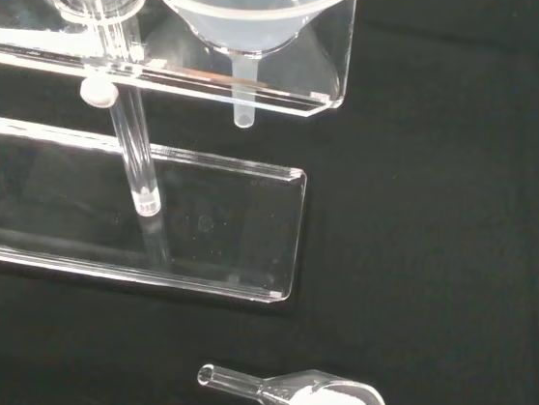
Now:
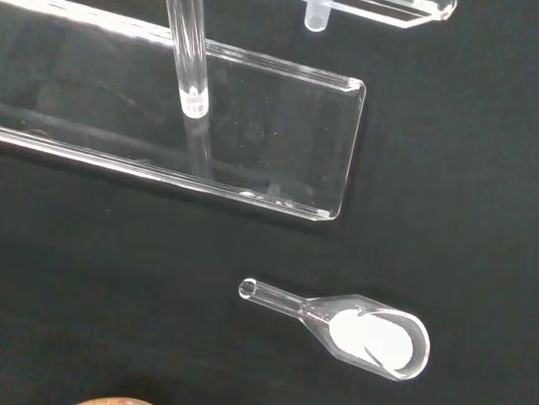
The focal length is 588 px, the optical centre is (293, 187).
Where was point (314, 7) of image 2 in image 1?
[240, 107]
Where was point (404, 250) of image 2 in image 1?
[355, 323]
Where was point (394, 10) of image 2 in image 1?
[298, 103]
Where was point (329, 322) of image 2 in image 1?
[289, 401]
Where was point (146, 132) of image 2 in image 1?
[102, 234]
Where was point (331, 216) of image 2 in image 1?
[283, 296]
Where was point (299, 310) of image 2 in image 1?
[258, 391]
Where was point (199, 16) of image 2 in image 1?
[142, 125]
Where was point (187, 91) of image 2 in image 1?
[139, 192]
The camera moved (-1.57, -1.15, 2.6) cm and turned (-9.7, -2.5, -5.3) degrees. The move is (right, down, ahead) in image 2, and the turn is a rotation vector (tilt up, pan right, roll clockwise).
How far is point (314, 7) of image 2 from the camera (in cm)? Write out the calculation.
Same point in image 1: (240, 107)
Lens distortion: small
With the camera's turn undone = (240, 107) rotated by (9.7, 2.5, 5.3) degrees = (277, -1)
Shift in x = 277 - 314 = -37 px
Pixels from centre = 277 - 293 = -16 px
Depth = (focal length × move right - pixels from centre × move ahead) / shift = (588 × (-1.57) - (-16) × 2.6) / (-37) = (-923.16 - (-41.6)) / (-37) = -881.56 / (-37) = 23.8 cm
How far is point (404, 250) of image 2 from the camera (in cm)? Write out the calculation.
Same point in image 1: (355, 323)
Lens distortion: small
With the camera's turn undone = (355, 323) rotated by (9.7, 2.5, 5.3) degrees = (371, 228)
Shift in x = 371 - 404 = -33 px
Pixels from centre = 371 - 293 = 78 px
Depth = (focal length × move right - pixels from centre × move ahead) / shift = (588 × (-1.57) - 78 × 2.6) / (-33) = (-923.16 - 202.8) / (-33) = -1125.96 / (-33) = 34.1 cm
